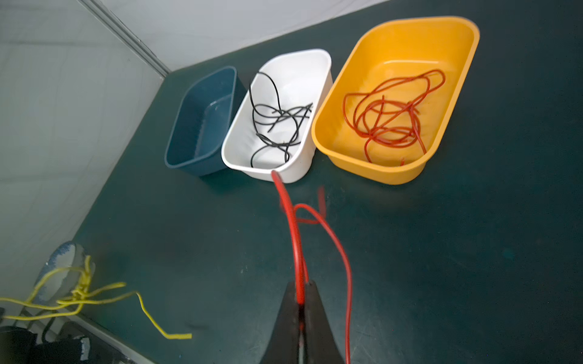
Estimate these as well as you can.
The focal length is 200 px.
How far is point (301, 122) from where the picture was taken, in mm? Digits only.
397
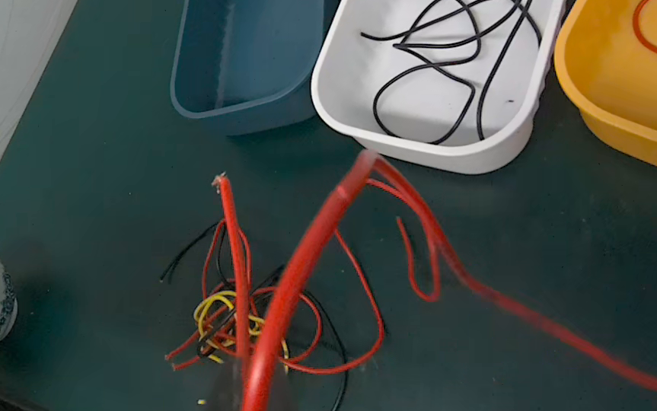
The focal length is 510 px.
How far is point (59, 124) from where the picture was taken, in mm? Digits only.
651
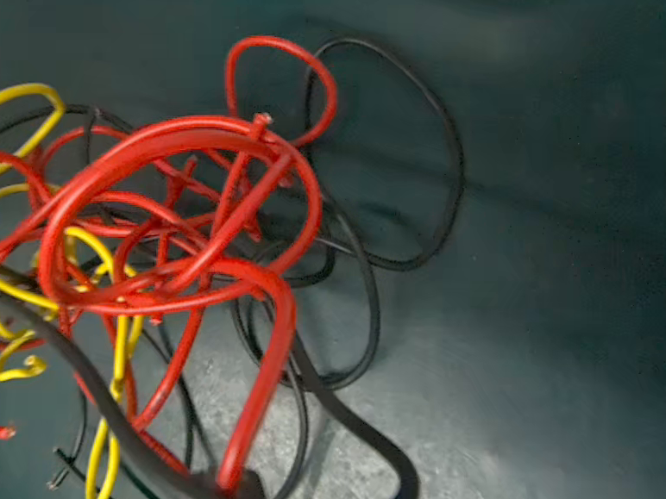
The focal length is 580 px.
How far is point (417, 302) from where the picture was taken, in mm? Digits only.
215
